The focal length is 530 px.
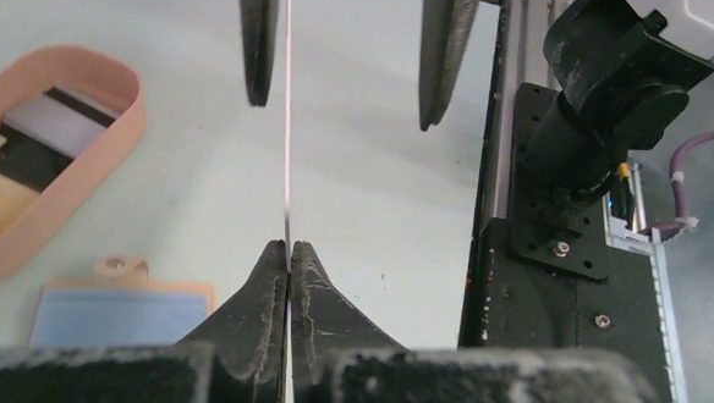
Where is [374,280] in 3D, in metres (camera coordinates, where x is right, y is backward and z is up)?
(0.010, -0.355, -0.052)

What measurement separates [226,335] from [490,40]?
21.14 inches

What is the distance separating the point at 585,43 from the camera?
1.142 ft

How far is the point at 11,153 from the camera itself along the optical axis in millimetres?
334

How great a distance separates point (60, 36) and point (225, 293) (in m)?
0.30

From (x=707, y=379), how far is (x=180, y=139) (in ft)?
1.29

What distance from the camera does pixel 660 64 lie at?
0.32 metres

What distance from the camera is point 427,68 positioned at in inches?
5.36

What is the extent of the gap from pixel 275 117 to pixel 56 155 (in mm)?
169

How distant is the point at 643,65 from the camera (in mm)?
323

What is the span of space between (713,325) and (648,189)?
11.7 centimetres

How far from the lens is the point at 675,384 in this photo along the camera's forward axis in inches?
14.03

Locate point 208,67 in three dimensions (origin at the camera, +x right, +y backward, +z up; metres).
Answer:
(-0.132, -0.449, 0.118)

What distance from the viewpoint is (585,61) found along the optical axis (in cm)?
34.6

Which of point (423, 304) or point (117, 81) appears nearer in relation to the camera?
point (423, 304)

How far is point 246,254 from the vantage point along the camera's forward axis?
34.6cm

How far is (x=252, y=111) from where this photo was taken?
1.400 ft

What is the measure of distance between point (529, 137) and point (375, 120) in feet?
0.41

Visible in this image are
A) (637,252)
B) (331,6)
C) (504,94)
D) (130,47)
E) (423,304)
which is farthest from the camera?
(331,6)

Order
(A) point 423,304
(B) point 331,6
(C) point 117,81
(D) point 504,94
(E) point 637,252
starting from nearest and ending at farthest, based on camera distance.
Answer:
(A) point 423,304 → (C) point 117,81 → (E) point 637,252 → (D) point 504,94 → (B) point 331,6

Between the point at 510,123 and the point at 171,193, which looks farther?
the point at 510,123

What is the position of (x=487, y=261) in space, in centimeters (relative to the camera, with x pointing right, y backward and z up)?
(9.0, -38.3, -4.2)
